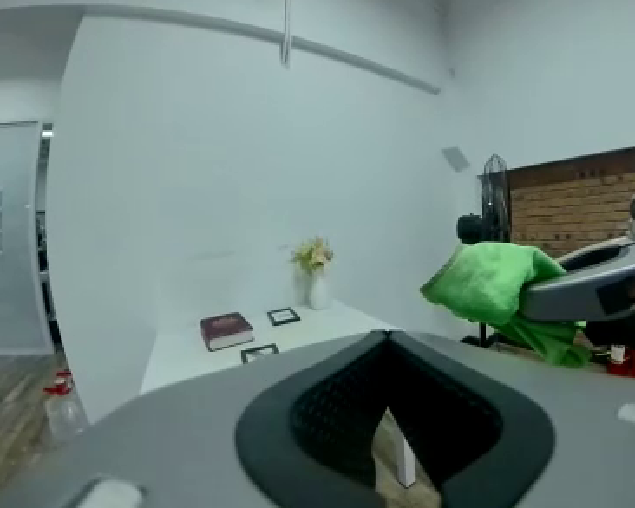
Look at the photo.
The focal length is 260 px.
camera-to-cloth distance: 0.13 metres.
